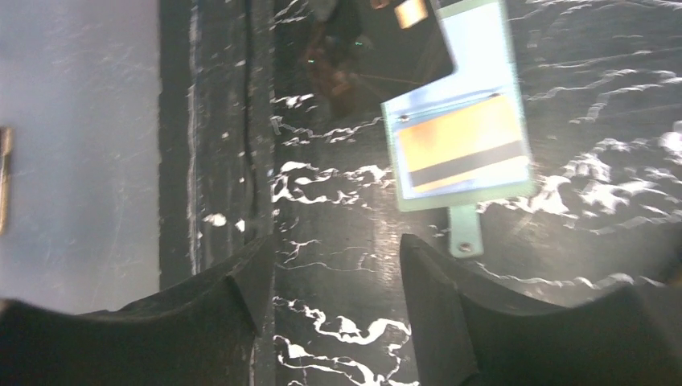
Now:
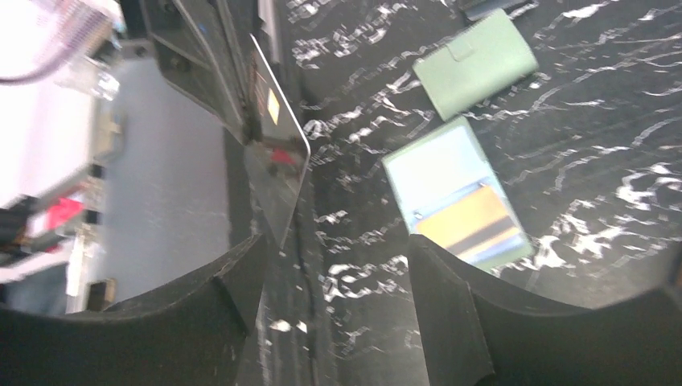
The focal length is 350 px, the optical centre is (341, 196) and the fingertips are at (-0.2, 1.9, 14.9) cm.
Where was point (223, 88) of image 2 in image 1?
out of view
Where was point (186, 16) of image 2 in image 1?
out of view
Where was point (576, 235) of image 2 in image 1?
[592, 181]
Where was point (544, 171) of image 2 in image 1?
[583, 91]
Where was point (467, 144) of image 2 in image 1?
[498, 31]
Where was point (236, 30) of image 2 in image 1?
out of view
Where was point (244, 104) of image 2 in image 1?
out of view
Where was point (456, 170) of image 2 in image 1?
[474, 67]
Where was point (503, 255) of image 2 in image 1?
[497, 188]
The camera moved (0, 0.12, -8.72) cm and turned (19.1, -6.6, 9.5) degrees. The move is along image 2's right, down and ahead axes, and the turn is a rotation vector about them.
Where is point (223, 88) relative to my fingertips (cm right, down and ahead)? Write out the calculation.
Match in image 1: out of view, so can't triangulate
Depth ≈ 15.4 cm
Right of the camera = (x - centre x) · depth / focal length = (223 - 341) · 15.4 / 350 = -5.2 cm
Down from the camera = (y - centre y) · depth / focal length = (88 - 196) · 15.4 / 350 = -4.8 cm
Offset = (right, down, depth) - fingertips = (-5.2, -4.8, 15.4) - (-0.2, 1.9, 14.9) = (-5.0, -6.7, 0.5) cm
Would closing now pinch that exact spot? no
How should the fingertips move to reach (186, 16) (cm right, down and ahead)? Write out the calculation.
Match in image 1: out of view, so can't triangulate
Depth ≈ 14.9 cm
Right of the camera ≈ -6.7 cm
Down from the camera ≈ -7.8 cm
Offset = (right, down, depth) - fingertips = (-6.7, -7.8, 14.9) - (-0.2, 1.9, 14.9) = (-6.5, -9.7, 0.0) cm
Would closing now pinch that exact spot? no
